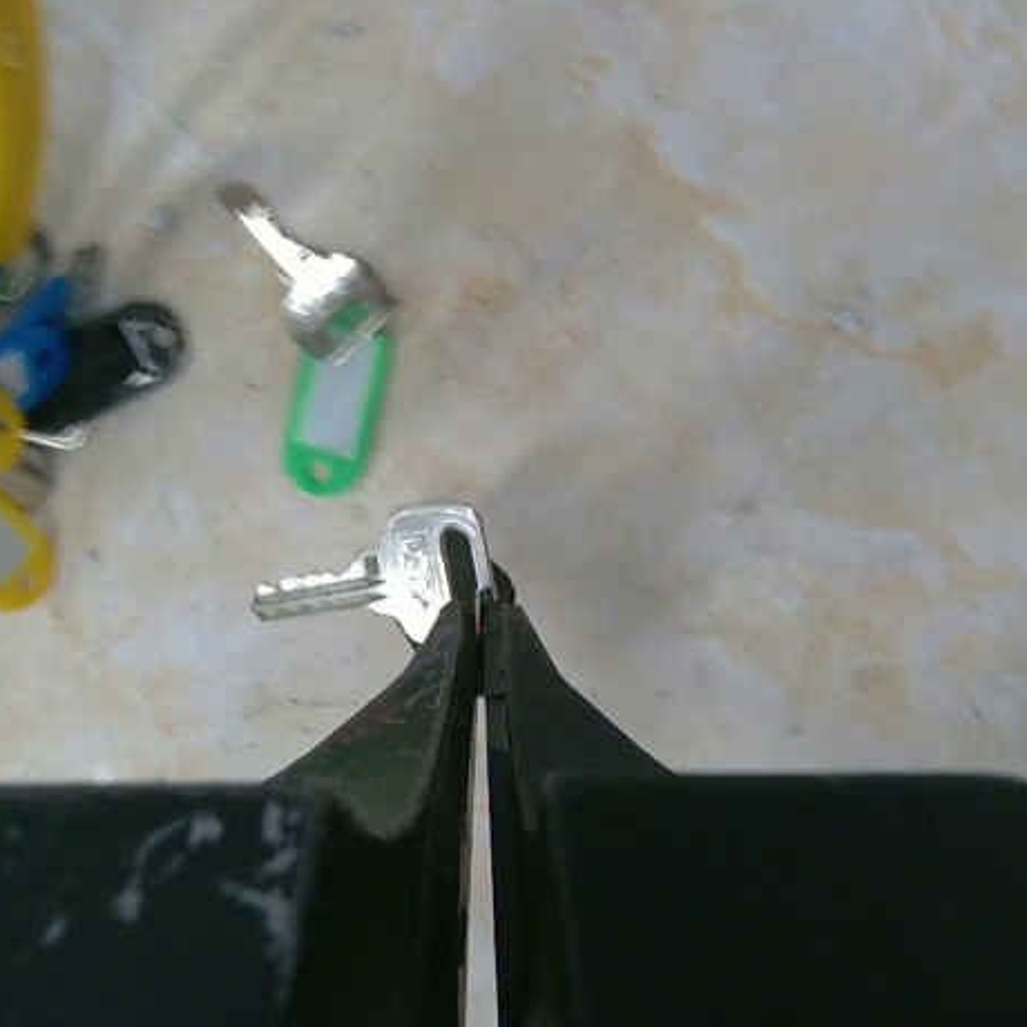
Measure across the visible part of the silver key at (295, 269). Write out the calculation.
Actual size: about 5.3 cm
Opposite edges: (218, 192), (365, 338)
Apparent size = sqrt((365 - 218)^2 + (338 - 192)^2) = 207 px
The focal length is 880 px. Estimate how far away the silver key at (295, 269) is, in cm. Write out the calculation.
Depth = focal length * actual size / apparent size = 880 * 5.3 / 207 = 22.5 cm
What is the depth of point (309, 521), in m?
0.227
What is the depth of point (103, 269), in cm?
22.5
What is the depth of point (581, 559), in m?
0.220
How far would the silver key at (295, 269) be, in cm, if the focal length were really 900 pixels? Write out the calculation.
Depth = focal length * actual size / apparent size = 900 * 5.3 / 207 = 23.0 cm
